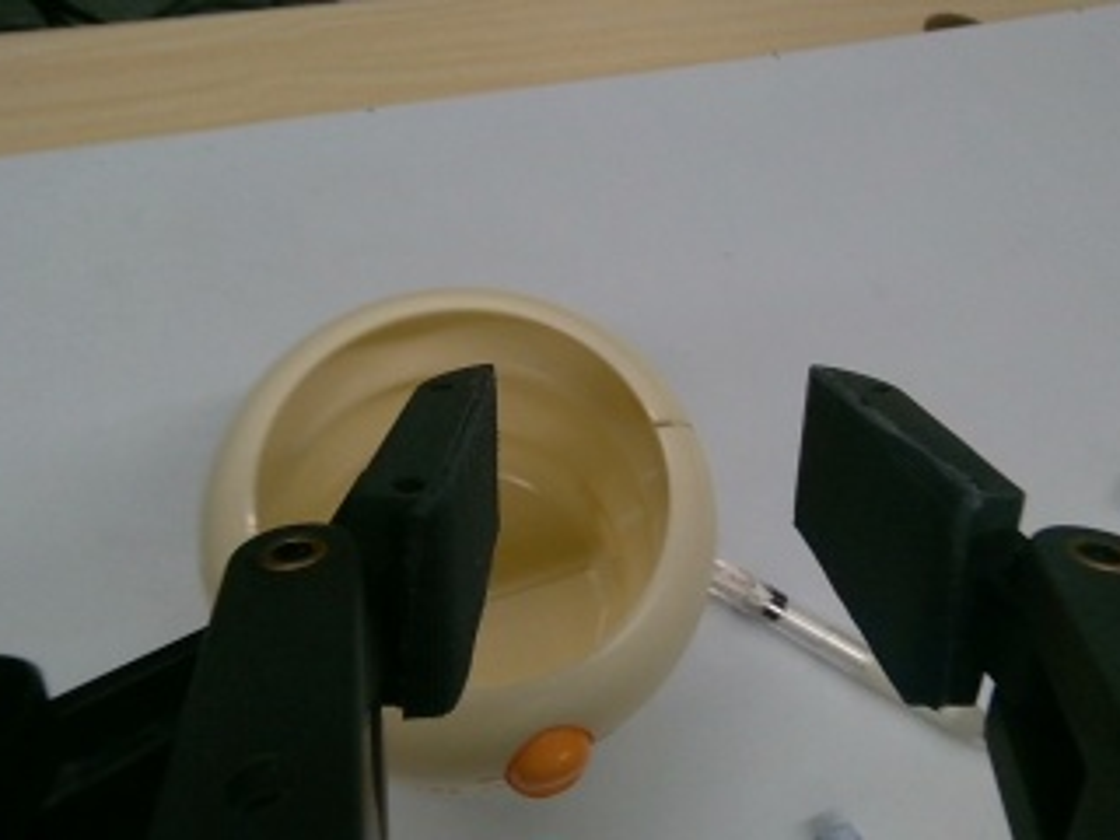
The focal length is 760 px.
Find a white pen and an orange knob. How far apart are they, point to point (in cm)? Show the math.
White pen: at (740, 589), depth ≈ 24.3 cm
Orange knob: at (551, 761), depth ≈ 13.0 cm
Offset across the image ≈ 5.4 cm
Depth offset = 24.3 - 13.0 = 11.3 cm
Straight-line distance = √(offset across the image² + depth offset²) = √(5.4² + 11.3²) = 12.5 cm
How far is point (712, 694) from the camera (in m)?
0.228
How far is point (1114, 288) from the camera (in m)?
0.334
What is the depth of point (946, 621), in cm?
7.8
